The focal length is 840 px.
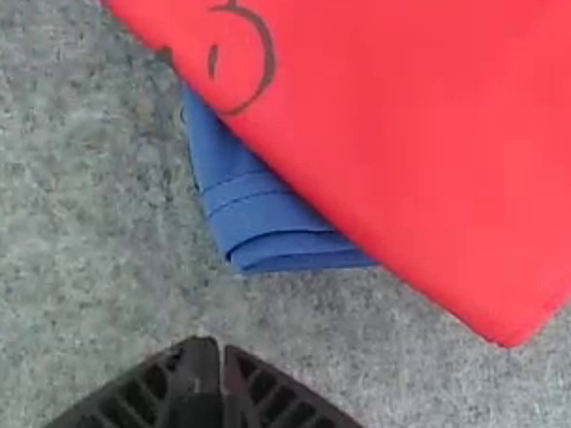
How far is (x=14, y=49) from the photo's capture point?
23.3 cm

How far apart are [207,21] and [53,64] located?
5.8 cm

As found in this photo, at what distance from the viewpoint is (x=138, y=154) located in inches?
9.50

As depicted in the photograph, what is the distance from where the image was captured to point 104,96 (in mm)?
239

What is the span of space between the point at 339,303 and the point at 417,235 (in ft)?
0.19

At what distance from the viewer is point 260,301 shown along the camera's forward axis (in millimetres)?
250

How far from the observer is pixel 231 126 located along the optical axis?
0.677 ft

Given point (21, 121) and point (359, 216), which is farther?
point (21, 121)

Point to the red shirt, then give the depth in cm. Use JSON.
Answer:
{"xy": [470, 19], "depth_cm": 21.9}

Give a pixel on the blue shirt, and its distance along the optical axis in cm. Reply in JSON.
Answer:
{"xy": [263, 218], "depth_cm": 20.7}

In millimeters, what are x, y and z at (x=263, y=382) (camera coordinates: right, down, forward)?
(-3, 25, 124)

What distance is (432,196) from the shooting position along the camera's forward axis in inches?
8.12

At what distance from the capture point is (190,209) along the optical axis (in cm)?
24.5

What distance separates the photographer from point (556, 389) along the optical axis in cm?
27.5

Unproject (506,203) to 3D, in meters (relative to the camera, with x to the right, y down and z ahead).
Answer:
(0.054, -0.003, 0.207)

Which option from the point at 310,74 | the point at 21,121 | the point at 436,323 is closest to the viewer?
the point at 310,74

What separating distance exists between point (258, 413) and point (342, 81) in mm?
111

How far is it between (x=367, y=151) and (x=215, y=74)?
4.1 cm

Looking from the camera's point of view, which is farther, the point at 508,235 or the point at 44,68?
the point at 44,68
